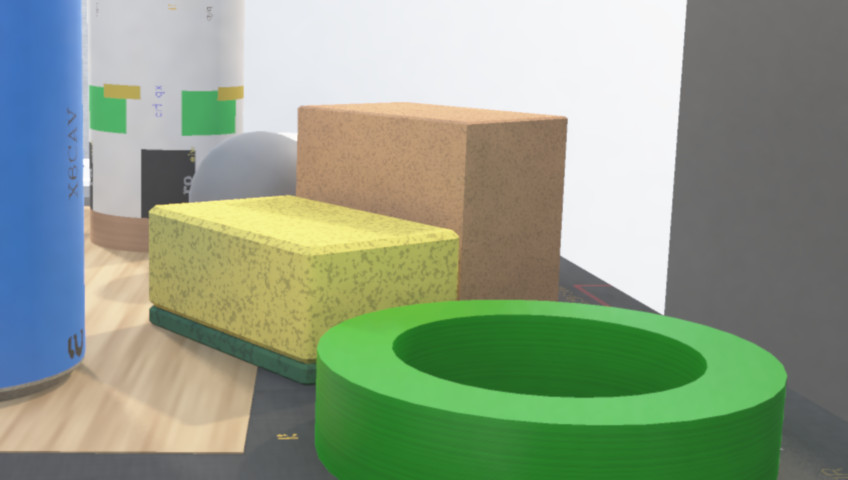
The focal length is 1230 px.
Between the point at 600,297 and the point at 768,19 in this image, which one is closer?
the point at 600,297

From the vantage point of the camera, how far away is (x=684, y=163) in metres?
0.756

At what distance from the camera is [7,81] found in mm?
303

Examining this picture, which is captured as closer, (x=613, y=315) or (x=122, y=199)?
(x=613, y=315)

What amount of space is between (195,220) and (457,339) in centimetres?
9.9

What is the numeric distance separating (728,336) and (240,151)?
220 mm

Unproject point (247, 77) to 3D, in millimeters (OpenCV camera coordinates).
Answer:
(-601, -553, 4174)

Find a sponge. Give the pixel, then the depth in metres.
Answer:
(287, 274), 0.343 metres

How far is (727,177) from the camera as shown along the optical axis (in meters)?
0.700

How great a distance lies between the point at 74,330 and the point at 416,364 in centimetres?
9.5

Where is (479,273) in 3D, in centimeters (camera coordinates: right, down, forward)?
(1.8, 1.1, 40.0)

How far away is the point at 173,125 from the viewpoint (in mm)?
519

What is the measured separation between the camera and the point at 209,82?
20.59 inches

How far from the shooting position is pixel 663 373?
31.9cm

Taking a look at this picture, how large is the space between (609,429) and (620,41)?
308.2 centimetres

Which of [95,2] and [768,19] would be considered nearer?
[95,2]

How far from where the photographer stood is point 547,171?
0.422 meters

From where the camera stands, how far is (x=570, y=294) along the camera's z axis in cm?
47.7
